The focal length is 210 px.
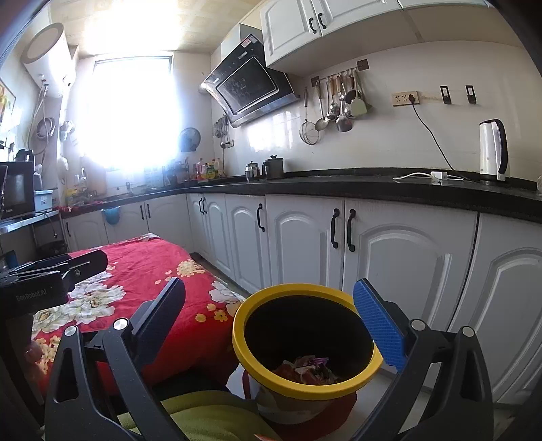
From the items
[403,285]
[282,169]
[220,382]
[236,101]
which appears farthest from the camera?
[236,101]

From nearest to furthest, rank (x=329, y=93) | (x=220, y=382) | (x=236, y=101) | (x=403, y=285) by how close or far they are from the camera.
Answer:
(x=220, y=382) → (x=403, y=285) → (x=329, y=93) → (x=236, y=101)

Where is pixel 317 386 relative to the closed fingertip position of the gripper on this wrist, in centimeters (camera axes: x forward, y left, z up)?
(7.3, -6.1, -17.6)

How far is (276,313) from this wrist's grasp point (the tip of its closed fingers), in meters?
0.330

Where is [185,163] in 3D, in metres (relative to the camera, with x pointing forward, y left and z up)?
(2.223, 0.988, 0.690)

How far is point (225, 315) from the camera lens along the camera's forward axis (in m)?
0.333

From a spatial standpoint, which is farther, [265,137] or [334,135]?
[265,137]

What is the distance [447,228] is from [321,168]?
1.030m

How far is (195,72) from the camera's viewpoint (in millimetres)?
2172

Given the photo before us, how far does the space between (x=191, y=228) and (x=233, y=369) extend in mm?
1723

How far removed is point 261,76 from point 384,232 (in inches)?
54.47

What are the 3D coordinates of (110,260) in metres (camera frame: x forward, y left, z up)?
(0.542, 0.537, -0.125)

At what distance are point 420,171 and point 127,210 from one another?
2119 millimetres

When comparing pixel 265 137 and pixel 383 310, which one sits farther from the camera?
pixel 265 137

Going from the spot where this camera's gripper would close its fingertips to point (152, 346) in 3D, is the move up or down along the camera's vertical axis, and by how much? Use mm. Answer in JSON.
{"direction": "down", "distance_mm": 20}

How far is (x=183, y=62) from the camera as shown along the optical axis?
2044 mm

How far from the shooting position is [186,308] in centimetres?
32.5

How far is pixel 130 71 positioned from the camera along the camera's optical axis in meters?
1.679

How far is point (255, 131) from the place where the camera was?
1769mm

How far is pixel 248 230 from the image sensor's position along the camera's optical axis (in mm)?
1068

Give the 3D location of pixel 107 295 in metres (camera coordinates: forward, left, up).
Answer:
(0.338, 0.362, -0.163)

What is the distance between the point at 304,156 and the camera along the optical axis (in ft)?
4.598

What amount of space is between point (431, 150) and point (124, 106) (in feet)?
9.493

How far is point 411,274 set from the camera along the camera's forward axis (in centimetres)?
45.0

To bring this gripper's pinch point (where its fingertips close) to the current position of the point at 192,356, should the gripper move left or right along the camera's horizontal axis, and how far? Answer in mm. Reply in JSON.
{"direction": "left", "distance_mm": 125}

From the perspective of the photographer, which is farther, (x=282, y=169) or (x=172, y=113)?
(x=172, y=113)

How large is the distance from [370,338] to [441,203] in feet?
1.094
